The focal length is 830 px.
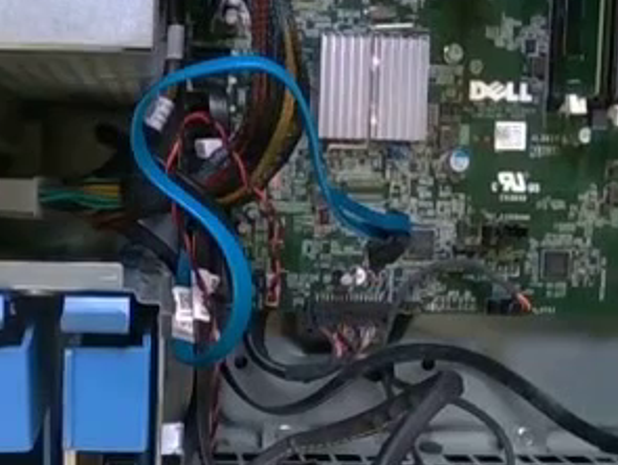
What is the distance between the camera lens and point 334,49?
0.333 metres

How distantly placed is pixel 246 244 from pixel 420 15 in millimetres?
115

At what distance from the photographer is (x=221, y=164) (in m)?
0.286

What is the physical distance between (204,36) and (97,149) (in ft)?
0.198

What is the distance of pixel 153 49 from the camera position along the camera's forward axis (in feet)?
0.637

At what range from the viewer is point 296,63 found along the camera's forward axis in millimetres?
270

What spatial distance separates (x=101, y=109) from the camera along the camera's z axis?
0.318 m

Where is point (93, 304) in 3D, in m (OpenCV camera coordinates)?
(-0.052, 0.017, 0.195)

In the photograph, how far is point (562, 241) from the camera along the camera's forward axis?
1.198ft

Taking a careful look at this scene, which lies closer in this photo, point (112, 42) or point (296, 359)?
point (112, 42)

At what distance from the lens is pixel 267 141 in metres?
0.278

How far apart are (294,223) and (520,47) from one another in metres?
0.116

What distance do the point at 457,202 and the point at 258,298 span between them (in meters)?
0.091

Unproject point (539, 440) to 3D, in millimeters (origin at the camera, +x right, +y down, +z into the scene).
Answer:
(98, 90, 375)

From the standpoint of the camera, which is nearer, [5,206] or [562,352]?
[5,206]

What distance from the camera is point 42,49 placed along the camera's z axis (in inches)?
7.30

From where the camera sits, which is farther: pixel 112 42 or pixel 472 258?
pixel 472 258

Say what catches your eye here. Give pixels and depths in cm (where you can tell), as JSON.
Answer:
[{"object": "glossy blue cable", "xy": [227, 63]}, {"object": "finned silver heat sink", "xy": [373, 84], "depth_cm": 33.7}]
